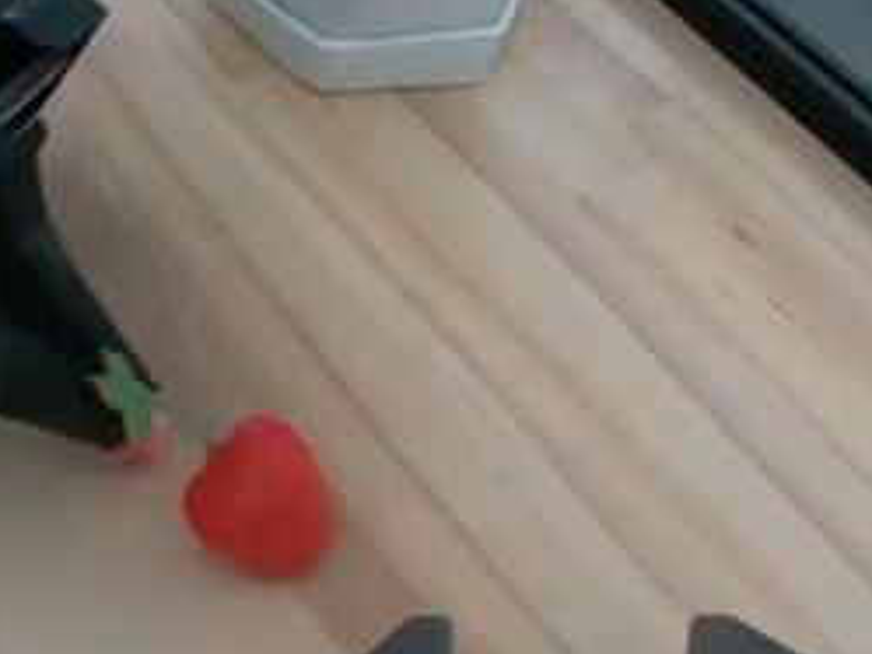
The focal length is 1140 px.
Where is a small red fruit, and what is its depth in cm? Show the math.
Position in the image: (257, 498)
Opposite edges: (211, 449), (320, 558)
Size in the image = √((320 - 211)² + (558 - 449)²) = 154 px
True size ≈ 4.2 cm
Depth = focal length × true size / size in the image = 1140 × 4.2 / 154 = 31.1 cm
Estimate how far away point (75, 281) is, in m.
0.31
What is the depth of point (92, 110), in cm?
40.1
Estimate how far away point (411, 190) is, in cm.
40.3
